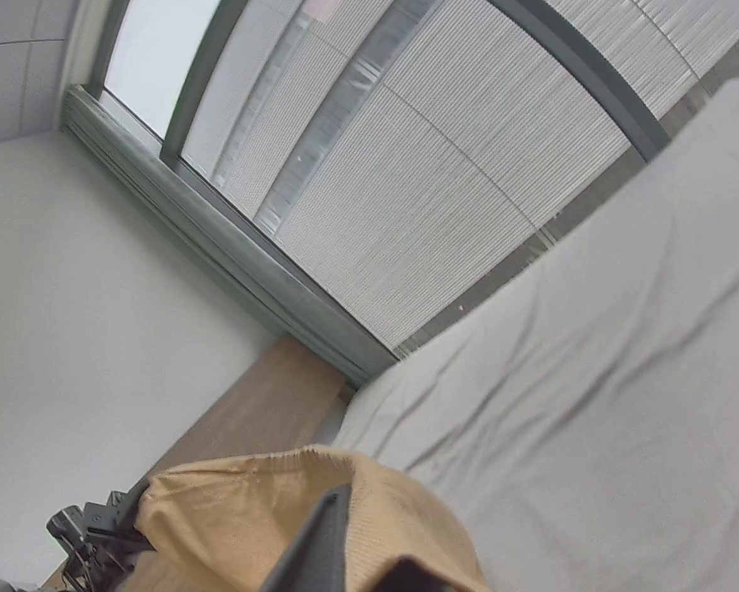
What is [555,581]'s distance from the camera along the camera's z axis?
0.27 meters

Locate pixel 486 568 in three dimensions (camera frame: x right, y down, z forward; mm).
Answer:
(172, 381, 361)

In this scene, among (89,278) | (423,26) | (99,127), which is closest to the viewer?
(423,26)

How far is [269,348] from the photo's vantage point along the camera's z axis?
1.49 metres

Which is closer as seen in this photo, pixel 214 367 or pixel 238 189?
pixel 214 367

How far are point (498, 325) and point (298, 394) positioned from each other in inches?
35.78

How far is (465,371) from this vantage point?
0.89m

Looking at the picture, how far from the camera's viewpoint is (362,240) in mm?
1442

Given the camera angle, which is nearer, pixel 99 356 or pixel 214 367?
pixel 99 356

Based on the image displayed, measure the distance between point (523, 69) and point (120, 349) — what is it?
181.9 centimetres

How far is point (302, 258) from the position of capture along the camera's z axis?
1.60 meters

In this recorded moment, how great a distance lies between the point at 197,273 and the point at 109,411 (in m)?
0.83

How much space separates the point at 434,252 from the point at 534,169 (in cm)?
50.6

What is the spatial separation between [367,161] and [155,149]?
1231 mm

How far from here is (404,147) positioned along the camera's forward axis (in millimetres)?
1217

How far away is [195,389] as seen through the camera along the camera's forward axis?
1177mm

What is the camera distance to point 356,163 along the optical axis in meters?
1.31

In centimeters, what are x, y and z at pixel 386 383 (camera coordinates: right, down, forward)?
(7.6, 37.3, 137.3)

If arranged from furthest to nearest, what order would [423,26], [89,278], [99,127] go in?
[99,127] > [89,278] > [423,26]

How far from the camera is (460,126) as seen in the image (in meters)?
1.12

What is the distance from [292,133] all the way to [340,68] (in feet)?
1.13

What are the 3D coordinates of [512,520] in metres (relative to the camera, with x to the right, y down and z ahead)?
(0.216, 0.325, 0.396)

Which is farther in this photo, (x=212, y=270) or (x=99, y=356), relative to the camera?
(x=212, y=270)
